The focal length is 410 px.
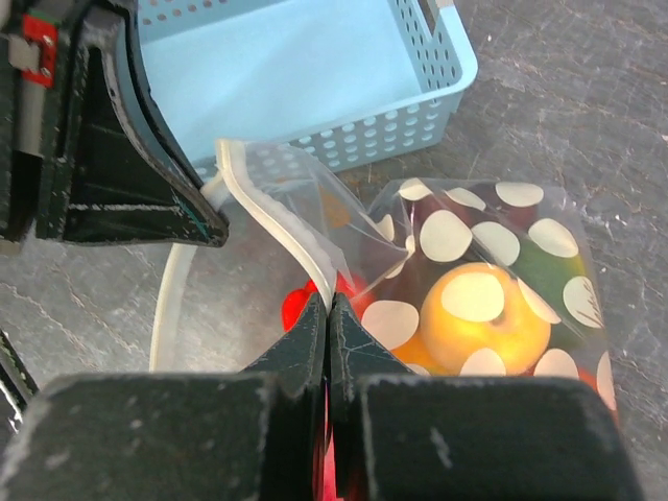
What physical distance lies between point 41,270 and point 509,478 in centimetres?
41.3

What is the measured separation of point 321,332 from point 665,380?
11.29 inches

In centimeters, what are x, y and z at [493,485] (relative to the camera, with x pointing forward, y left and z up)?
(2.9, -1.1, -1.7)

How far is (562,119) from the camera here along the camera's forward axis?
32.7 centimetres

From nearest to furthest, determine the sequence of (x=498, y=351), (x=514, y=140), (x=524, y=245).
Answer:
(x=498, y=351), (x=524, y=245), (x=514, y=140)

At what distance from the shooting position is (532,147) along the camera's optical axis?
0.32 metres

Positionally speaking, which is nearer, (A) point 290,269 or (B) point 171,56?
(A) point 290,269

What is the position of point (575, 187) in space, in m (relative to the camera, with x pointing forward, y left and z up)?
(0.312, -0.187, 0.050)

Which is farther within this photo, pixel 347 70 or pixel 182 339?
pixel 347 70

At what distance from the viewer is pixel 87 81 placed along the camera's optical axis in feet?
0.44

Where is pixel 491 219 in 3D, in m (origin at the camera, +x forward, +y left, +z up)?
(0.214, -0.083, 0.017)

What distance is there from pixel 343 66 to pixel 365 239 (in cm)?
21.8

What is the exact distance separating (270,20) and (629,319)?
39.2cm

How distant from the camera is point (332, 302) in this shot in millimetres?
133

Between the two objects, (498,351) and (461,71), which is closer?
(498,351)

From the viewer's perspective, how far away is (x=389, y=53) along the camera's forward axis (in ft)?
1.18

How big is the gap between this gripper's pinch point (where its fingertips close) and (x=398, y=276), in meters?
0.06

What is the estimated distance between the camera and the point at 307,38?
1.229ft

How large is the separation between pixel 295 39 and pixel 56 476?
40.7 centimetres

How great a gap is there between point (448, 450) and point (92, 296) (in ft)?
1.21

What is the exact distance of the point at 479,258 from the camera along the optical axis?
7.88 inches

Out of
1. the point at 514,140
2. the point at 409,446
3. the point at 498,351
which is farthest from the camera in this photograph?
the point at 514,140

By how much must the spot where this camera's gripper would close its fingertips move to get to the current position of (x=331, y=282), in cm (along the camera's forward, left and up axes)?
(-1.5, -0.1, 0.7)

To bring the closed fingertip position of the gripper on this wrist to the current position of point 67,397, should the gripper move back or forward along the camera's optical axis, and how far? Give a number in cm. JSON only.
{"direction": "back", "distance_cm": 11.6}

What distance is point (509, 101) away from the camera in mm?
337

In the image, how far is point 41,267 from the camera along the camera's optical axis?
13.67 inches

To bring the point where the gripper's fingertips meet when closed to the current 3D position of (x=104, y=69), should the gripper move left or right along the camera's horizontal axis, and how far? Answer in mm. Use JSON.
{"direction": "left", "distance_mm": 74}
